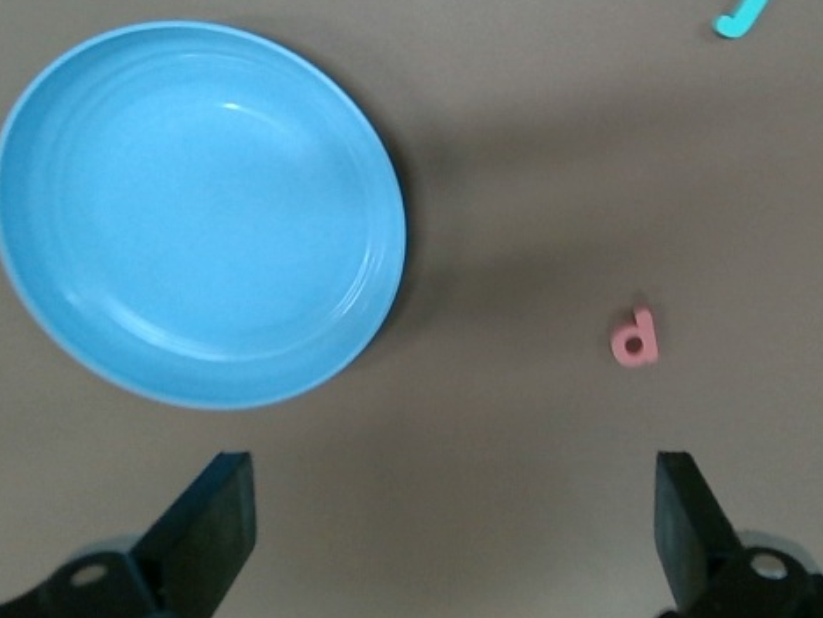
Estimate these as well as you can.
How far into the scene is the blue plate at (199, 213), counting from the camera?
I'd estimate 348 millimeters.
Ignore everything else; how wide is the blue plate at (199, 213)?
It's about 197 millimeters across.
